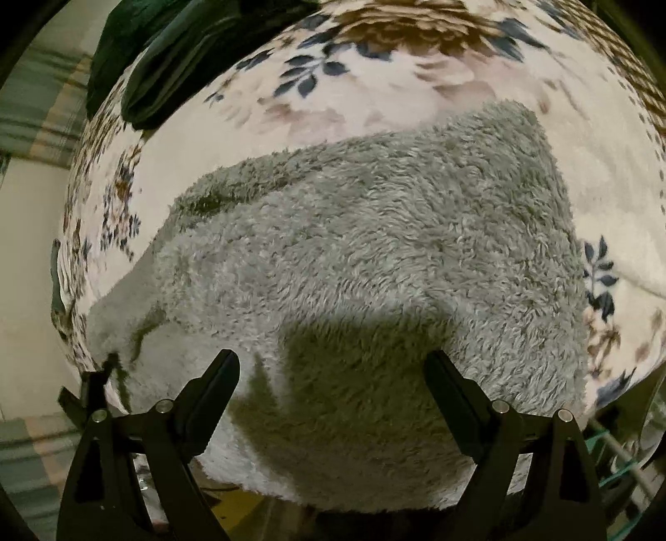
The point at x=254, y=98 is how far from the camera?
238 mm
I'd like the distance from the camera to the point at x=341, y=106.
199 mm
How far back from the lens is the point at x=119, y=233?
353 mm
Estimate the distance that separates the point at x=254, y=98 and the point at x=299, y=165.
140 mm
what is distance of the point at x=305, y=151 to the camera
207 mm
